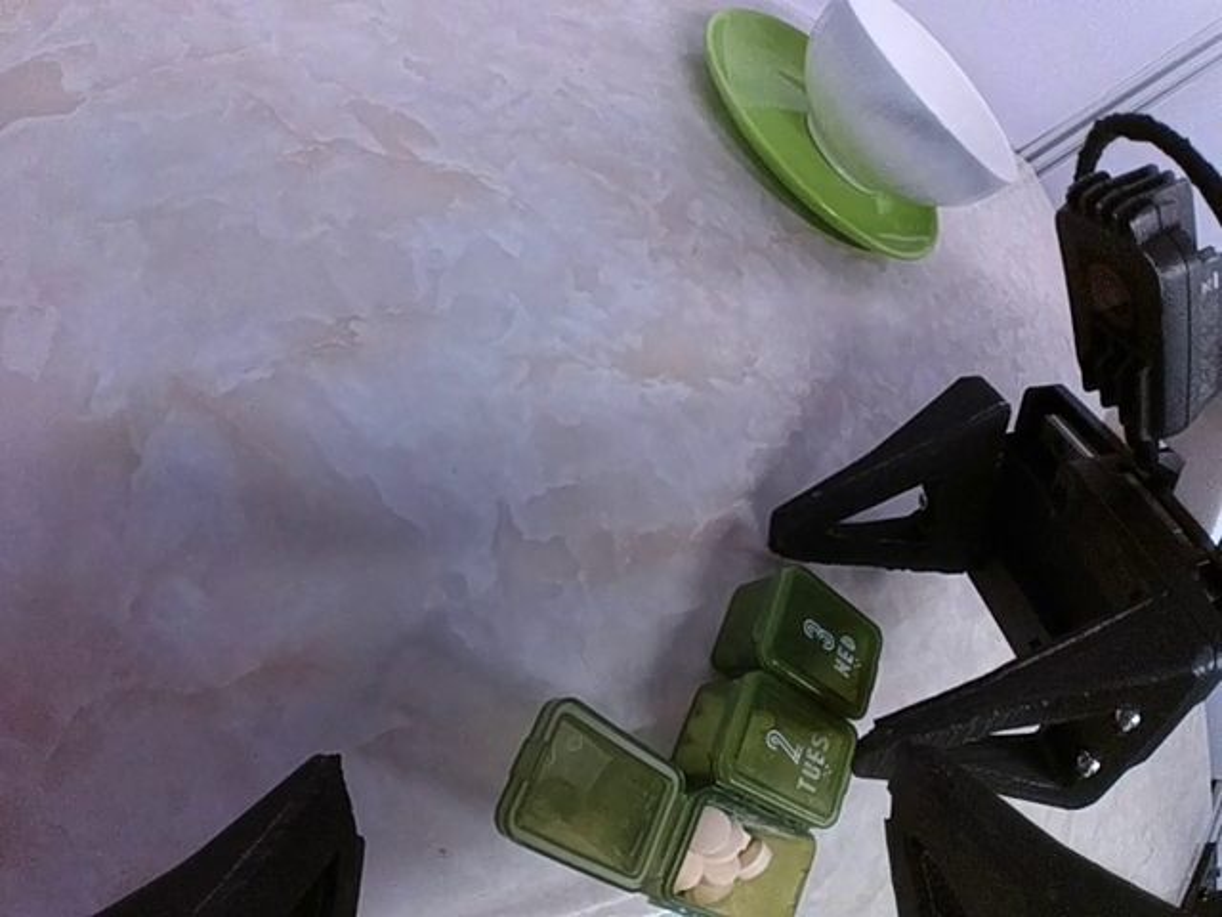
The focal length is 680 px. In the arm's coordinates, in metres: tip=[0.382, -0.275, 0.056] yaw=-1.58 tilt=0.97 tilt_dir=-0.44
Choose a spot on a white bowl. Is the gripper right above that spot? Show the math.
White bowl: pixel (902, 119)
Going straight down, the gripper lands at: (560, 784)
Error right in the image ≈ 0.127 m
Error up in the image ≈ 0.219 m
Image right, in the arm's axes = (cos(yaw), sin(yaw)) = (cos(-1.58), sin(-1.58)) = (-0.009, -1.000)
Image up, in the arm's axes = (-sin(yaw), cos(yaw)) = (1.000, -0.009)
Move = error right * image right + error up * image up = 0.127 * (-0.009, -1.000) + 0.219 * (1.000, -0.009) = (0.218, -0.129) m
New position = tip + move = (0.382, -0.275) + (0.218, -0.129) = (0.600, -0.404) m
Distance to move = sqrt(0.218^2 + (-0.129)^2) = 0.253 m
Lined up (within 0.02 m)? 0.253 >= 0.02, so no
